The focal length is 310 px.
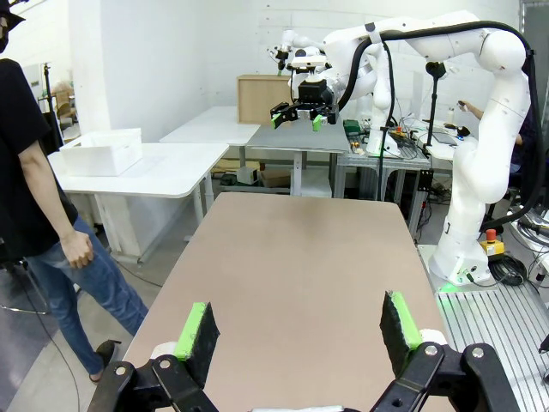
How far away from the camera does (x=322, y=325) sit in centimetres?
56.2

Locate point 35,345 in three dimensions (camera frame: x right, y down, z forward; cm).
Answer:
(-147.7, 82.2, 137.2)

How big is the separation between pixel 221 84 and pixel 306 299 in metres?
3.392

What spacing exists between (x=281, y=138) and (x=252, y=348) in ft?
5.537

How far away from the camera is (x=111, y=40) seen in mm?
1443

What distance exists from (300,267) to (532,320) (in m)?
0.739

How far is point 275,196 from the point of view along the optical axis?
3.378ft

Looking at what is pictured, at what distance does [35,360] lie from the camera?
1.279 metres

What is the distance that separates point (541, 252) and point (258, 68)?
342.3 centimetres

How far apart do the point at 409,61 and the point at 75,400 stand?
12.885 ft

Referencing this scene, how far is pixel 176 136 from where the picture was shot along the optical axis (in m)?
2.136

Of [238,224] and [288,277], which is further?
[238,224]

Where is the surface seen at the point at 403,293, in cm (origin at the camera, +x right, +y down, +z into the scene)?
(28.2, 17.9, 63.1)

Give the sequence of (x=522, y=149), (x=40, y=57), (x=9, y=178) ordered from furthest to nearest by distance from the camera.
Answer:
(x=40, y=57) > (x=522, y=149) > (x=9, y=178)

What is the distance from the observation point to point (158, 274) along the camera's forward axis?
79.89 inches

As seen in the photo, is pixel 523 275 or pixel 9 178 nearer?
pixel 9 178

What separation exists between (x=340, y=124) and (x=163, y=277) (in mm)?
1789

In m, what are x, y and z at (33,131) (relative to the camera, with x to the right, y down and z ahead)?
(-0.622, -0.205, 0.606)

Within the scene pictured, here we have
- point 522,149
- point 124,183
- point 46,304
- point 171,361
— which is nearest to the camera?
point 171,361

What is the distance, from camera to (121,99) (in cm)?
166.6

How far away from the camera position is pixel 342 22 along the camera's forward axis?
3.085 meters

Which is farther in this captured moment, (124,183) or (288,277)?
(124,183)

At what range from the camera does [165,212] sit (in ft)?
8.448
